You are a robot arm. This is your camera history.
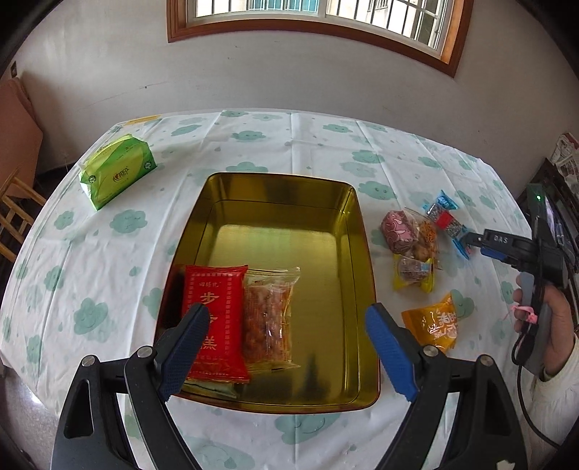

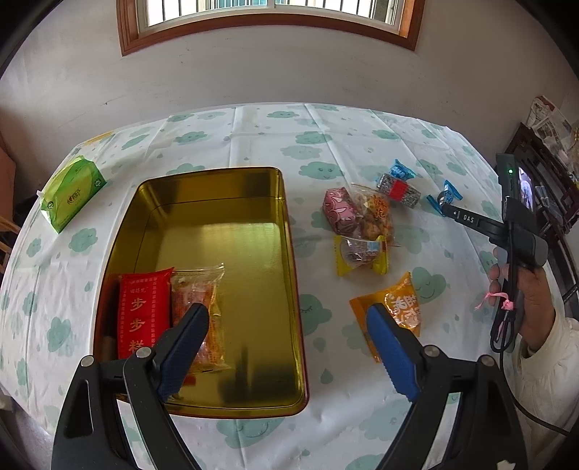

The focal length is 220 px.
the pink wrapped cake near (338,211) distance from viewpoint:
23.5 cm
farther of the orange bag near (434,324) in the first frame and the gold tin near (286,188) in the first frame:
The gold tin
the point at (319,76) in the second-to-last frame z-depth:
88.0 cm
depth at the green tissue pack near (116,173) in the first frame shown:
26.5 cm
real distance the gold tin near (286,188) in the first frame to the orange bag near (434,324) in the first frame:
23.4 cm
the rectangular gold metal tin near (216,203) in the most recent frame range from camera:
27.2 cm
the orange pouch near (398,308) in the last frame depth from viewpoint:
17.7 cm
